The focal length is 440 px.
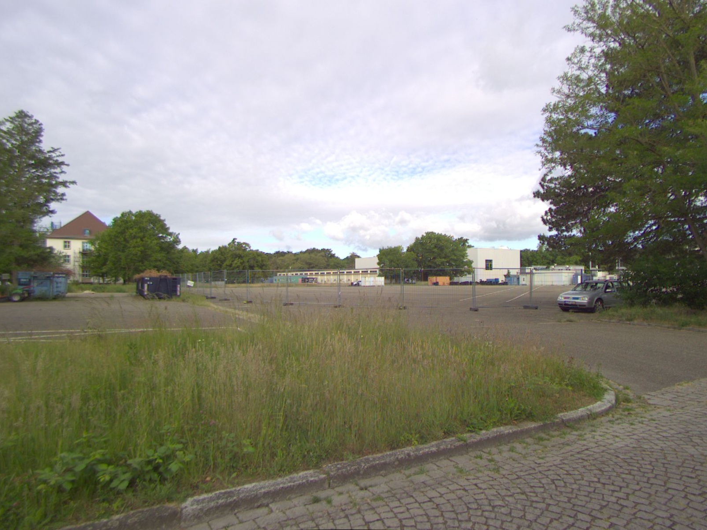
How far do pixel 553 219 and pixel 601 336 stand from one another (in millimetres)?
14501

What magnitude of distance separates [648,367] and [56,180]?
90210 millimetres

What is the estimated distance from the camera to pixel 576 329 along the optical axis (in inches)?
489

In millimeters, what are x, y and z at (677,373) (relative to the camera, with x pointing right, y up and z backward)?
(5366, -1724, -7258)

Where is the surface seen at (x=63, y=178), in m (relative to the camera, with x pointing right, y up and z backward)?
(-51.98, 14.91, -77.50)

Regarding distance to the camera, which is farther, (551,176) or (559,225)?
(559,225)

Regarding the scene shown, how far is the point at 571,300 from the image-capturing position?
65.4 ft

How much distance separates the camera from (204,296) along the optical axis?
105 feet

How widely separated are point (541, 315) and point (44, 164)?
87.7 metres

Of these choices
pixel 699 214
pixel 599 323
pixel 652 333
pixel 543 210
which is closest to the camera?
pixel 652 333

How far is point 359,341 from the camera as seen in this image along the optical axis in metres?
7.11

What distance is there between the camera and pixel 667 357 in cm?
858

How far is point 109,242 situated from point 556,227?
226 ft

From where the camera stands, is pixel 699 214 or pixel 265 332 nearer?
pixel 265 332

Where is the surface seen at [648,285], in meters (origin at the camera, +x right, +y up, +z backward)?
(11.90, -0.81, -17.72)

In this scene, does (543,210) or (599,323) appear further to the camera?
(543,210)

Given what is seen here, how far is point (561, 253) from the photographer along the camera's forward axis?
78.8 ft

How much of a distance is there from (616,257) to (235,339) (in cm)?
2899

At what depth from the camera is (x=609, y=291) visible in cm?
1823

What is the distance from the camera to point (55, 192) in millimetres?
77063

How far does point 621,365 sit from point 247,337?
21.4ft

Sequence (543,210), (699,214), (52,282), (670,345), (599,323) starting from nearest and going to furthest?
(670,345) → (599,323) → (699,214) → (543,210) → (52,282)

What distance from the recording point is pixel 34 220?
2825cm
